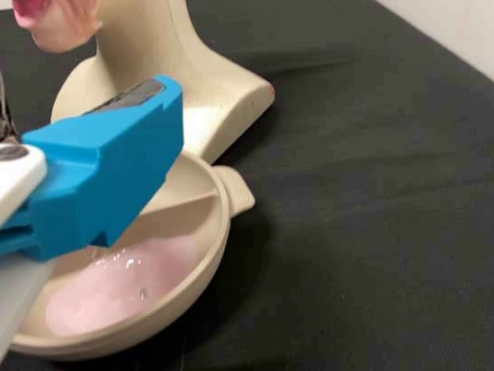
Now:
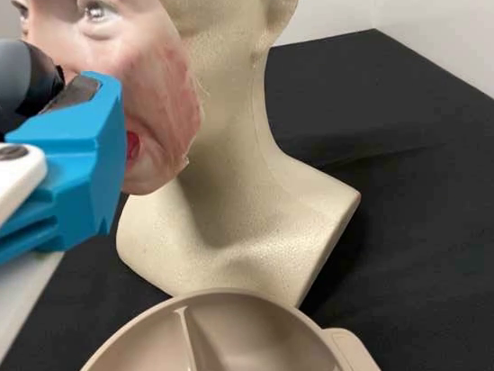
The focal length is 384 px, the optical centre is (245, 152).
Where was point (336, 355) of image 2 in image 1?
[214, 179]
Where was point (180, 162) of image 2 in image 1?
[91, 20]
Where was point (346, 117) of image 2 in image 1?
[284, 39]
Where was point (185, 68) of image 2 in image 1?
out of view
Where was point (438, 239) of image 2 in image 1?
[333, 125]
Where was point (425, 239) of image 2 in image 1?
[322, 125]
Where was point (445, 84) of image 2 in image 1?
[378, 15]
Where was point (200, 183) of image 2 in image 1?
[120, 56]
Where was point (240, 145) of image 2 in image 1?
[155, 20]
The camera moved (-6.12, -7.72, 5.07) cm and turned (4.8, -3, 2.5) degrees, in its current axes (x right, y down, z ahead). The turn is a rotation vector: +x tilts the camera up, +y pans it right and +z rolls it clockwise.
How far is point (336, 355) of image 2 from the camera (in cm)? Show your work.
Same point in image 1: (214, 179)
Lens distortion: small
Corrected for the turn = (214, 179) rotated by (-4.8, 3, -2.5) degrees = (236, 212)
Parallax in y = 212 − 355 = -143 px
Pixels from centre = 212 − 152 = 60 px
Depth = (focal length × move down − pixels from centre × move ahead) ÷ parallax = (384 × (-7.72) − 60 × 5.07) ÷ (-143) = (-2964.48 − 304.2) ÷ (-143) = -3268.68 ÷ (-143) = 22.9 cm
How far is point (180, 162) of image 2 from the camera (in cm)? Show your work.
Same point in image 1: (91, 20)
Lens distortion: small
Corrected for the turn = (91, 20) rotated by (-4.8, 3, -2.5) degrees = (113, 63)
Parallax in y = 63 − 162 = -99 px
Pixels from centre = 63 − 152 = -89 px
Depth = (focal length × move down − pixels from centre × move ahead) ÷ parallax = (384 × (-7.72) − (-89) × 5.07) ÷ (-99) = (-2964.48 − (-451.23)) ÷ (-99) = -2513.25 ÷ (-99) = 25.4 cm
